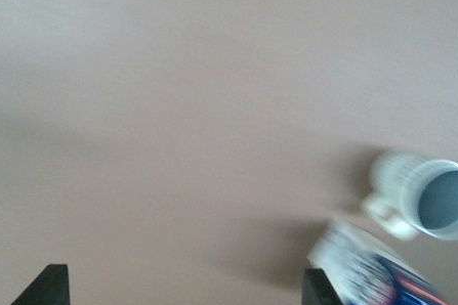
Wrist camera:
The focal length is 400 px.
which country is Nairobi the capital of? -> Kenya
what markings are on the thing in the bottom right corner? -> It has a blurry print with white, dark blue and some red or pink streaks.
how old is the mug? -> Can't tell from the photo.
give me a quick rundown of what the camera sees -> Mostly a plain beige-pink surface, with a pale mug at the right edge and a blurry printed item at the bottom right. Two dark gripper fingers poke in along the bottom edge.
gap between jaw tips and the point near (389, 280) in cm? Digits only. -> 31.7
